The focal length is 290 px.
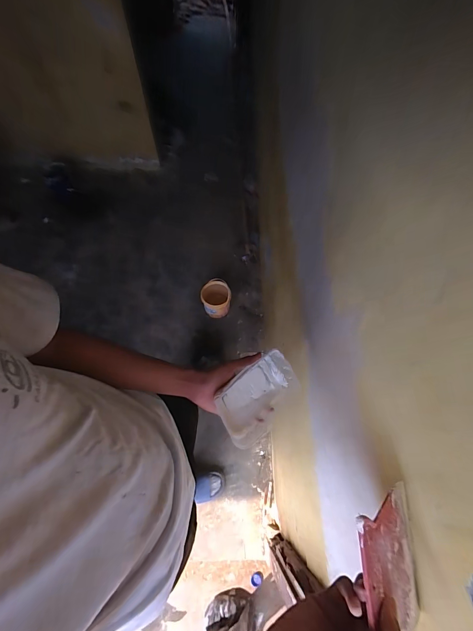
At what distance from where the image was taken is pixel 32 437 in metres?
0.229

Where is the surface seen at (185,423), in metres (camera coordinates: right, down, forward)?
(-0.153, 0.322, 0.872)

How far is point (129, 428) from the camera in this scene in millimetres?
383

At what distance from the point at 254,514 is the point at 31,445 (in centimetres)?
123.7

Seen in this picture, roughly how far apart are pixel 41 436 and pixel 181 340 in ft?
4.412

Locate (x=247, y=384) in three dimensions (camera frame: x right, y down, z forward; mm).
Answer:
(22, 135, 574)

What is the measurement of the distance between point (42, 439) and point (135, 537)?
6.61 inches

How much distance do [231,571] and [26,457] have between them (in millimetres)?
1292

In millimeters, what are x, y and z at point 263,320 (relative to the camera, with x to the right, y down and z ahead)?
(141, 27, 1558)

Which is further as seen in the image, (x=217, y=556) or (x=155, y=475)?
(x=217, y=556)

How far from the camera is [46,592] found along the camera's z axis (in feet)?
0.695

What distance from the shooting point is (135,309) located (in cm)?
163.5

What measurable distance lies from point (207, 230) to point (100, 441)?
5.272ft

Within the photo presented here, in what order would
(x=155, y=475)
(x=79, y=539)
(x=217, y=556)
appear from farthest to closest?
(x=217, y=556)
(x=155, y=475)
(x=79, y=539)

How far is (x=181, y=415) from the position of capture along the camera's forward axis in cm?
87.4

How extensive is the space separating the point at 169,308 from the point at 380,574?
147.5 cm

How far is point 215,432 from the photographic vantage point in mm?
1335

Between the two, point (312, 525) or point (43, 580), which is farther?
point (312, 525)

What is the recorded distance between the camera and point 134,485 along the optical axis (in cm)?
33.4

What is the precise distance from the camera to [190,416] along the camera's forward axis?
0.872m

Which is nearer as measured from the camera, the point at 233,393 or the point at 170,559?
the point at 170,559

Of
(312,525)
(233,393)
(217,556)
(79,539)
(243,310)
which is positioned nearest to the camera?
(79,539)

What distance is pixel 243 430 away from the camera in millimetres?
540
